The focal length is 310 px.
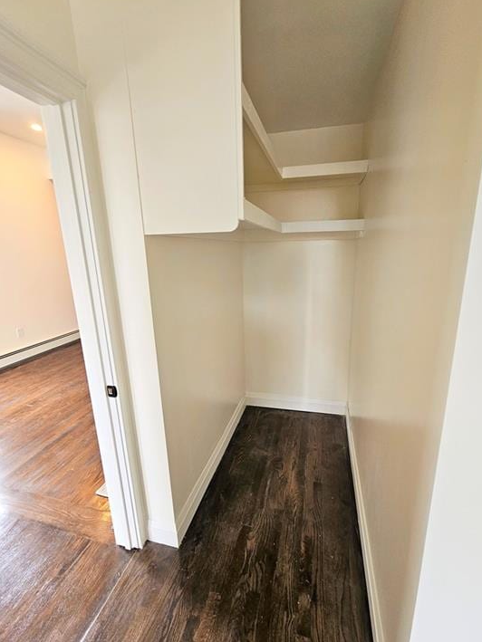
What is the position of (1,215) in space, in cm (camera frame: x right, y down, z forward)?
(-305, -133, 397)

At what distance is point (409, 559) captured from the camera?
0.84m

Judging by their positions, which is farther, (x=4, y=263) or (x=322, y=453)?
(x=4, y=263)

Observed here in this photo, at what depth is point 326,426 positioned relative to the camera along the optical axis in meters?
2.60

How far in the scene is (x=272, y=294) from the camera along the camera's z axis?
2.68 m

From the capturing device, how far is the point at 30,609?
1.34 metres

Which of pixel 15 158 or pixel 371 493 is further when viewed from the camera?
pixel 15 158

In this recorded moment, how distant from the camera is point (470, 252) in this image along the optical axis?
561mm

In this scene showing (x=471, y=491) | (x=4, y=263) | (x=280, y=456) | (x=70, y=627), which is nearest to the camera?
(x=471, y=491)

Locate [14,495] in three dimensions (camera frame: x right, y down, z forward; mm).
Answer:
(-1463, 1130, 1982)

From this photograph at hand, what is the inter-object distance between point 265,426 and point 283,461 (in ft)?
1.50

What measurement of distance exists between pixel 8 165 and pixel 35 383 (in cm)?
282

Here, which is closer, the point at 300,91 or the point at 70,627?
the point at 70,627

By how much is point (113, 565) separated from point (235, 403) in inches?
53.3

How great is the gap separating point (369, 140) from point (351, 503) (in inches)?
87.9

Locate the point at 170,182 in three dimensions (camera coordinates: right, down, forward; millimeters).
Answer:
(-266, -524, 1177)

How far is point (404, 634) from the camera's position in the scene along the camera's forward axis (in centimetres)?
82

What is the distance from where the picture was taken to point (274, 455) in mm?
2264

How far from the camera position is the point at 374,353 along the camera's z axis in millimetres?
1543

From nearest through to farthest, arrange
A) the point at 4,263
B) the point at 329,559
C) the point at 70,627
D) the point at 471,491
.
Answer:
1. the point at 471,491
2. the point at 70,627
3. the point at 329,559
4. the point at 4,263

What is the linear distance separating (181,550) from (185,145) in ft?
6.17

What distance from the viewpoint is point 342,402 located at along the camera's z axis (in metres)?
2.73

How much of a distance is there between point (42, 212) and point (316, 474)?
498cm
